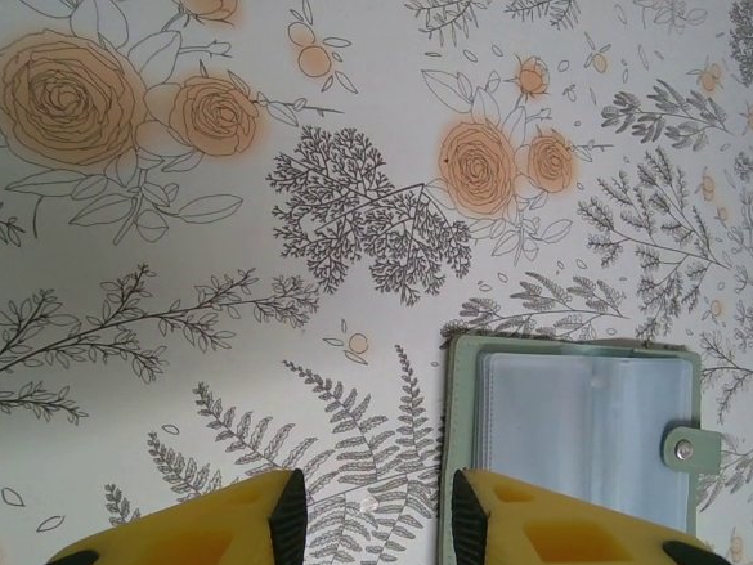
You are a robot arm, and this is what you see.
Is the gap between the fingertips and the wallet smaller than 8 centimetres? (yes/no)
No
